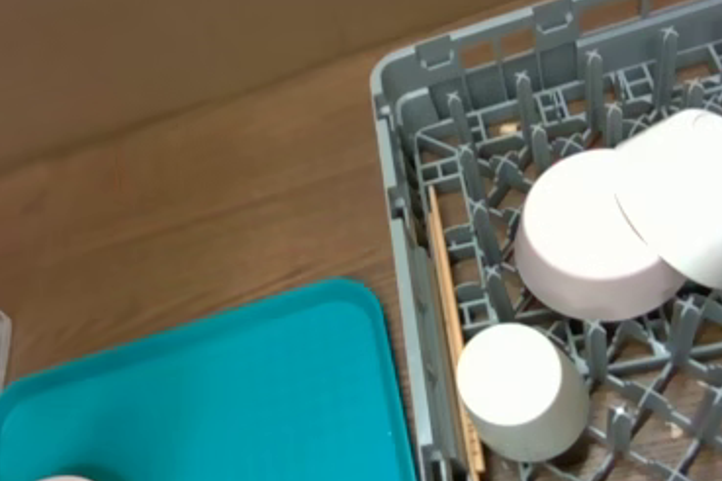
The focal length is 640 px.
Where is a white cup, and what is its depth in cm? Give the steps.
Pixel: (517, 380)
Edges: (472, 418), (573, 365)
Apparent size = sqrt((573 - 472)^2 + (418 - 365)^2) = 114 px
Actual size ≈ 6.2 cm
Depth = focal length * actual size / apparent size = 640 * 6.2 / 114 = 34.8 cm
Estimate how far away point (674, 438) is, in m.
0.412
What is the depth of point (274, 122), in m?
0.684
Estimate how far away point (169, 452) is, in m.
0.539
